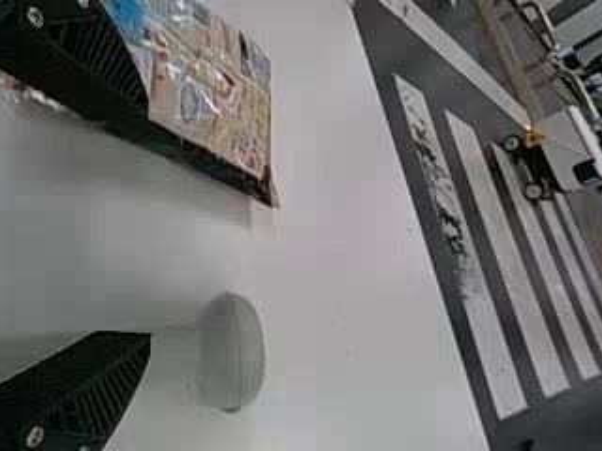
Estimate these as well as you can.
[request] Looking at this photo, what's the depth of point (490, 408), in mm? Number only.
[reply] 2040
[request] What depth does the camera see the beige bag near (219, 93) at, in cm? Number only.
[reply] 30.5
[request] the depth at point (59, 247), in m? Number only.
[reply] 0.241
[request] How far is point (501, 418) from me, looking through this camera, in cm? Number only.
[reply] 208.2
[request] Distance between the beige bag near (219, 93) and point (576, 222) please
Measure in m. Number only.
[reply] 6.373
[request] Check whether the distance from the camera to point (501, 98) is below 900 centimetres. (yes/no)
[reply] yes
